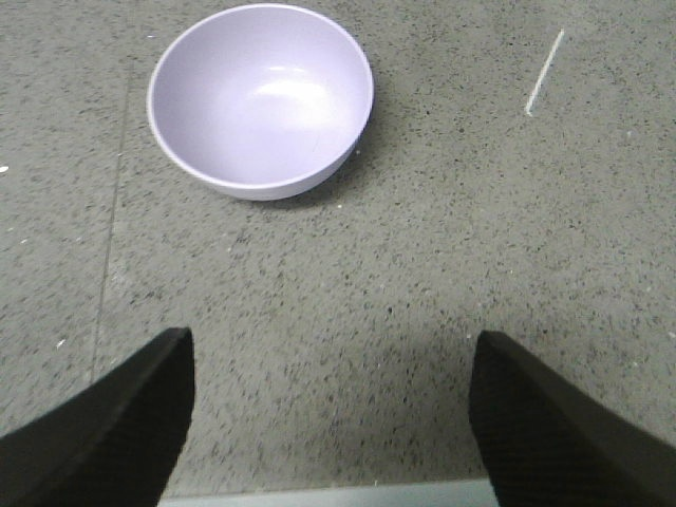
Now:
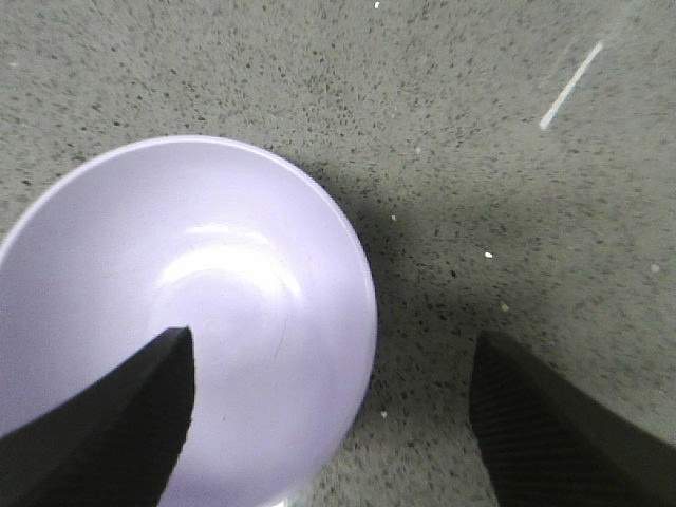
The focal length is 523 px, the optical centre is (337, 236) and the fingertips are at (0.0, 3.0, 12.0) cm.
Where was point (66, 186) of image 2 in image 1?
[199, 27]
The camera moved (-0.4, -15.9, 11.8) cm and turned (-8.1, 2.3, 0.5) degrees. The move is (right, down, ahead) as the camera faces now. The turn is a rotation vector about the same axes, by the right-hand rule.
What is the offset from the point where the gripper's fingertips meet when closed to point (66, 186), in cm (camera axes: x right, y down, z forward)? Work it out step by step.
Match in image 1: (199, 27)
Lens distortion: small
With the camera's turn undone = (199, 27) rotated by (8.1, -2.3, -0.5) degrees = (163, -66)
Disparity in y = -66 − 186 = -252 px
Pixels from centre = -66 − 236 = -302 px
Depth = (focal length × move down − pixels from centre × move ahead) ÷ disparity = (523 × (-15.9) − (-302) × 11.8) ÷ (-252) = (-8315.7 − (-3563.6)) ÷ (-252) = -4752.1 ÷ (-252) = 18.9 cm
Right of the camera = (x − centre x) × depth ÷ focal length = (66 − 337) × 18.9 ÷ 523 = -9.8 cm
Down from the camera = (y − centre y) × depth ÷ focal length = (186 − 236) × 18.9 ÷ 523 = -1.8 cm
Offset = (right, down, depth) − fingertips = (-9.8, -1.8, 18.9) − (0.0, 3.0, 12.0) = (-9.8, -4.8, 6.9) cm
Would the fingertips close on that exact spot? no
